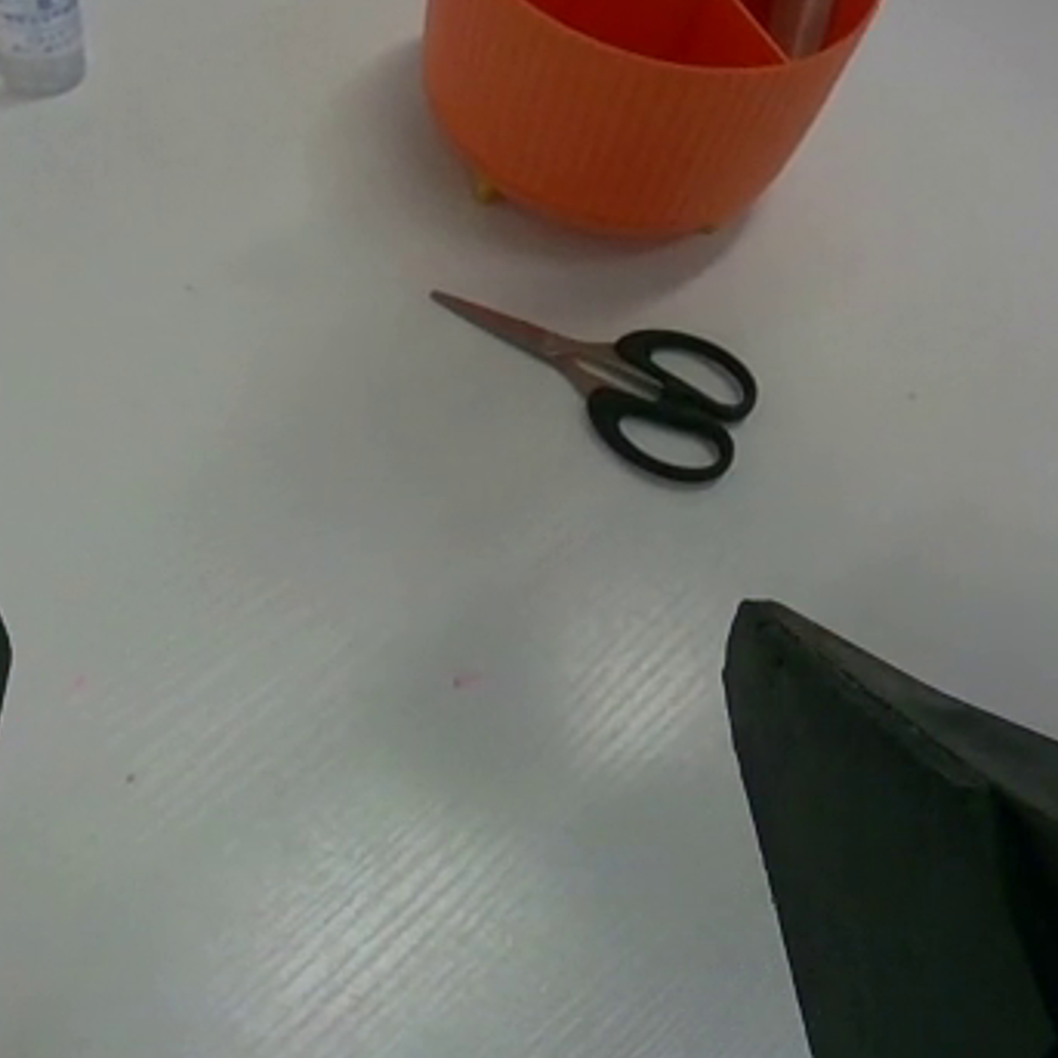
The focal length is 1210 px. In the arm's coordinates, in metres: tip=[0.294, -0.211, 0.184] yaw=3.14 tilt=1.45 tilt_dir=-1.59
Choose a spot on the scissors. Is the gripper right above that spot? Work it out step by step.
Scissors: pixel (621, 374)
Spot straight below the gripper: (298, 949)
Gap right in the image ≈ 0.102 m
Gap up in the image ≈ 0.188 m
Image right, in the arm's axes = (cos(yaw), sin(yaw)) = (cos(3.14), sin(3.14)) = (-1.000, 0.002)
Image up, in the arm's axes = (-sin(yaw), cos(yaw)) = (-0.002, -1.000)
Move = gap right × image right + gap up × image up = 0.102 × (-1.000, 0.002) + 0.188 × (-0.002, -1.000) = (-0.102, -0.188) m
Goal = tip + move = (0.294, -0.211) + (-0.102, -0.188) = (0.192, -0.399) m
Distance to move = √((-0.102)² + (-0.188)²) = 0.214 m
Lined up (within 0.02 m)? 0.214 ≥ 0.02, so no
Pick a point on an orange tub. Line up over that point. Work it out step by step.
Orange tub: pixel (615, 87)
Spot straight below the gripper: (298, 949)
Gap right in the image ≈ 0.083 m
Gap up in the image ≈ 0.234 m
Image right, in the arm's axes = (cos(yaw), sin(yaw)) = (cos(3.14), sin(3.14)) = (-1.000, 0.002)
Image up, in the arm's axes = (-sin(yaw), cos(yaw)) = (-0.002, -1.000)
Move = gap right × image right + gap up × image up = 0.083 × (-1.000, 0.002) + 0.234 × (-0.002, -1.000) = (-0.083, -0.234) m
Goal = tip + move = (0.294, -0.211) + (-0.083, -0.234) = (0.211, -0.445) m
Distance to move = √((-0.083)² + (-0.234)²) = 0.248 m
Lined up before moving (within 0.02 m)? 0.248 ≥ 0.02, so no
